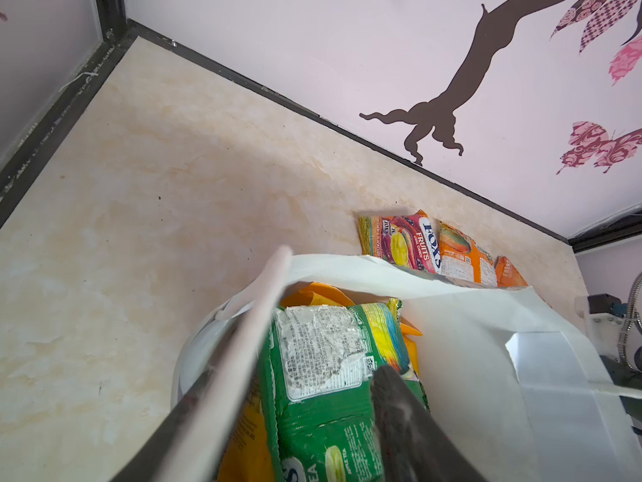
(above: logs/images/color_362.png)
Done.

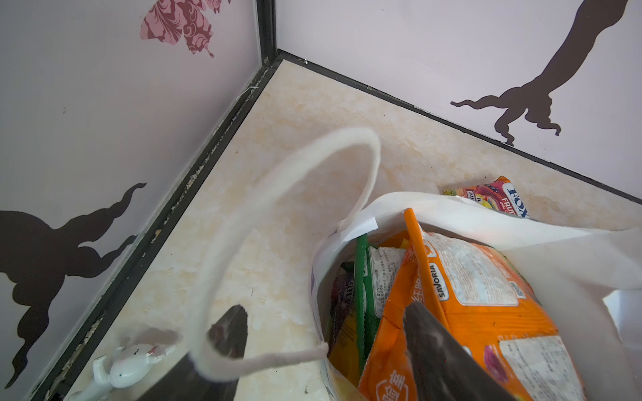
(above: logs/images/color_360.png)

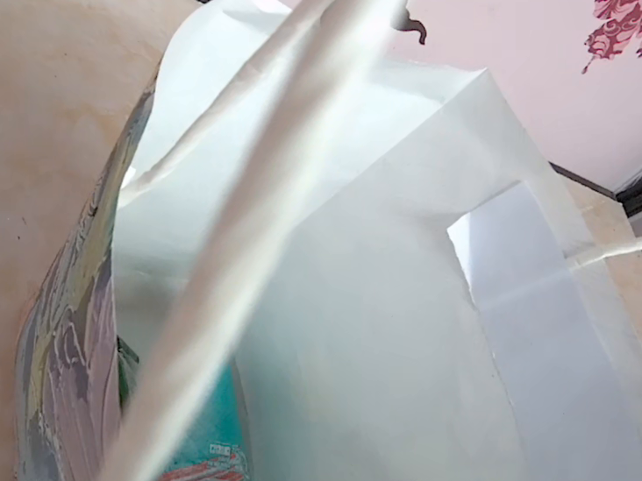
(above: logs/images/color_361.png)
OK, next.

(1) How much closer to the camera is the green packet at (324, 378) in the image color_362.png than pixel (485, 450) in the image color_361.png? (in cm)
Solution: 6.1
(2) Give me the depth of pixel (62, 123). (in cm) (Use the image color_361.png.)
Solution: 41.4
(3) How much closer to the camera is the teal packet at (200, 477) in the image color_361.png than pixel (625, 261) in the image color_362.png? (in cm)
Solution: 48.2
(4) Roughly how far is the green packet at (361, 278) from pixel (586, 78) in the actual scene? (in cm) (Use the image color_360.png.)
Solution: 59.7
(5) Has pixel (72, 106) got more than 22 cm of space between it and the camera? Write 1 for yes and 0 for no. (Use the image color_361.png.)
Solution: 1
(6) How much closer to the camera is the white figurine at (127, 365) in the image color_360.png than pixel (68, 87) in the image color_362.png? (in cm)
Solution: 13.9
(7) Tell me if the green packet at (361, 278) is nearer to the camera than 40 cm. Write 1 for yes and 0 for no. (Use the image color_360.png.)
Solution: 1
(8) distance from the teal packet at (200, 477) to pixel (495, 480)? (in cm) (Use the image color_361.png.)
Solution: 14.1
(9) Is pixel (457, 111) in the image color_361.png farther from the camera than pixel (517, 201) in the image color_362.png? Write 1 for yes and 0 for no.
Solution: 0
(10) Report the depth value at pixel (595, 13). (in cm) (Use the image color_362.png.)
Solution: 42.3
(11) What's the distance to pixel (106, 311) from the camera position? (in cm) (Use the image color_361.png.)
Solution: 12.0
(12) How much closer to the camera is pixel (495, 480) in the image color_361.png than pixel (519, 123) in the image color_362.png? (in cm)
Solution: 35.1
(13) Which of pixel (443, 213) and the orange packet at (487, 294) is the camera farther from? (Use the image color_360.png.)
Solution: pixel (443, 213)
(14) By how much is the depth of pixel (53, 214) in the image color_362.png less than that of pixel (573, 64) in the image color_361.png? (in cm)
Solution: 50.7
